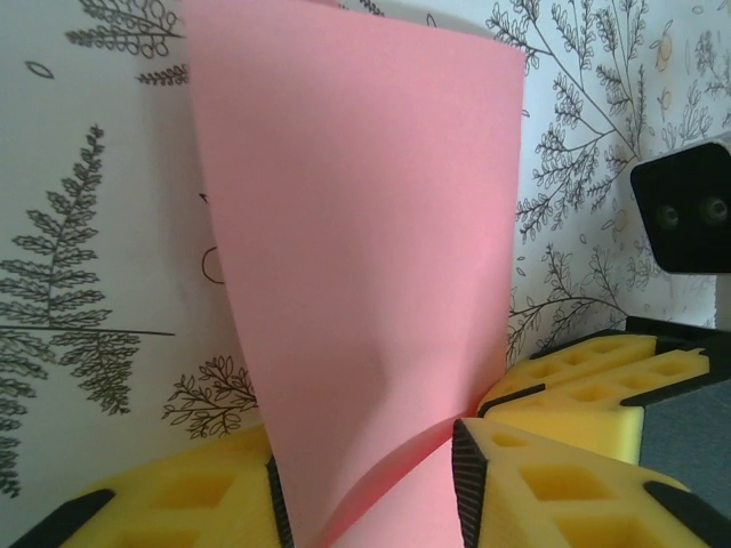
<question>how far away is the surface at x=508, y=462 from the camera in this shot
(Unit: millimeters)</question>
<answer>70 mm</answer>
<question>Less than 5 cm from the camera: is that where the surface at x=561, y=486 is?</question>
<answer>no</answer>
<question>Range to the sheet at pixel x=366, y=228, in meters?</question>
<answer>0.096 m</answer>
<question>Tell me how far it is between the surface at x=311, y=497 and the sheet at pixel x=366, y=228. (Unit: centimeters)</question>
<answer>5.9 cm</answer>
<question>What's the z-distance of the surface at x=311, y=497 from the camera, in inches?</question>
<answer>3.8 in</answer>
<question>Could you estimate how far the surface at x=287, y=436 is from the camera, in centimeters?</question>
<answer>8.5 cm</answer>
